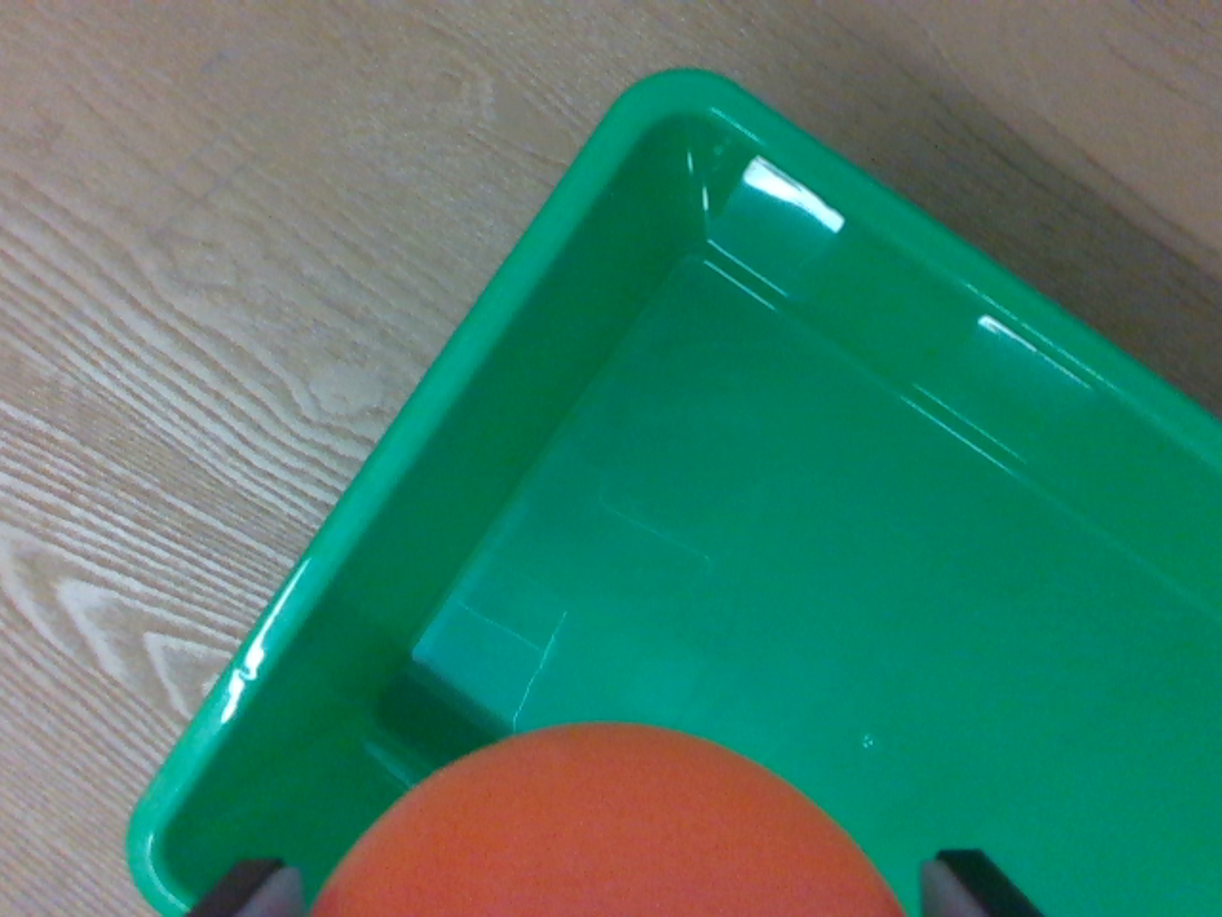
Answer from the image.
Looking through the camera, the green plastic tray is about 45.8 centimeters away.
